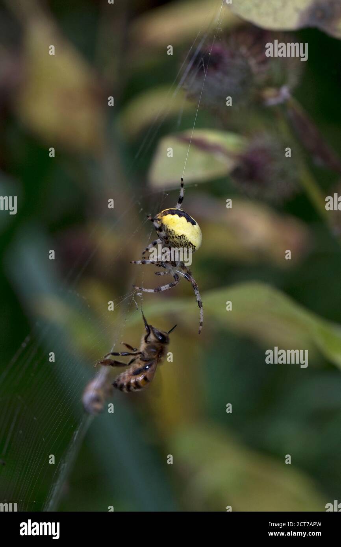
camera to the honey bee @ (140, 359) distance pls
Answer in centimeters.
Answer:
Approximately 18.5 centimeters
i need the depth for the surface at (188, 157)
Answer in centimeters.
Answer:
Approximately 20.9 centimeters
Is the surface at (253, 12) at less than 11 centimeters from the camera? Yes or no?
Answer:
No
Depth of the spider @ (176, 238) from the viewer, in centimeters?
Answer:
Approximately 17.2 centimeters
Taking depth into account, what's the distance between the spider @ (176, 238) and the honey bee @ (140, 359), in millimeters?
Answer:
Approximately 29 millimeters
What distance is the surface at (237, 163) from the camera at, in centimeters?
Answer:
Approximately 21.0 centimeters
